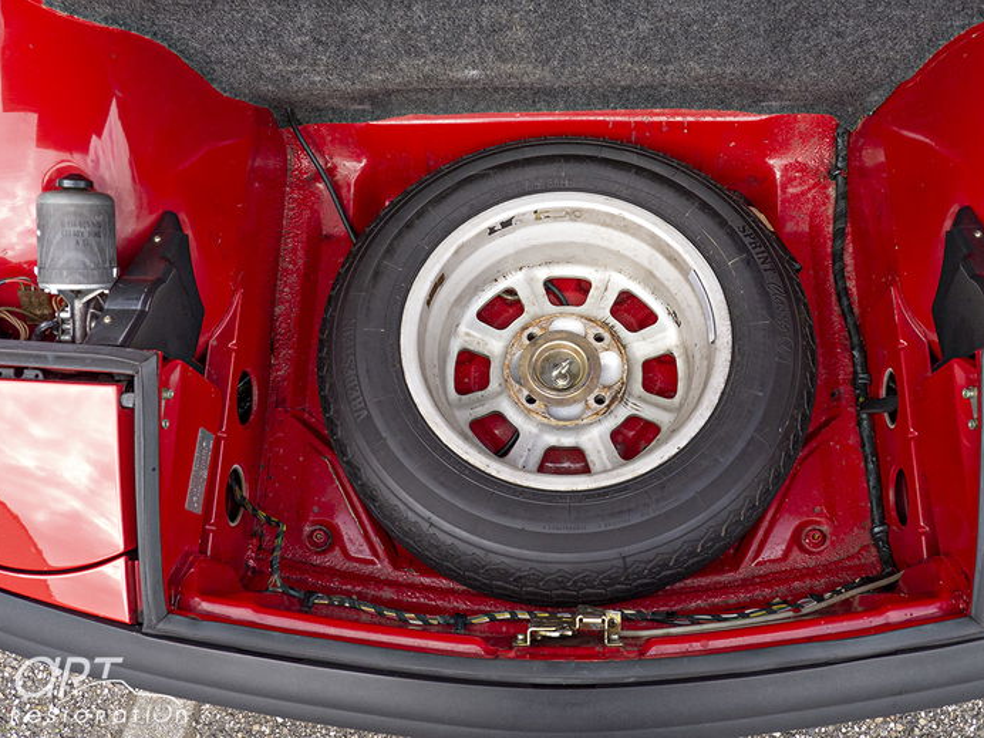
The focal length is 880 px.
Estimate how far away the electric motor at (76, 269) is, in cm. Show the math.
Endpoints: (76, 176), (76, 343)
Physical size ≈ 18.9 cm
Size in the image = 343 - 176 = 167 px
Depth = focal length · physical size / size in the image = 880 · 18.9 / 167 = 99.6 cm
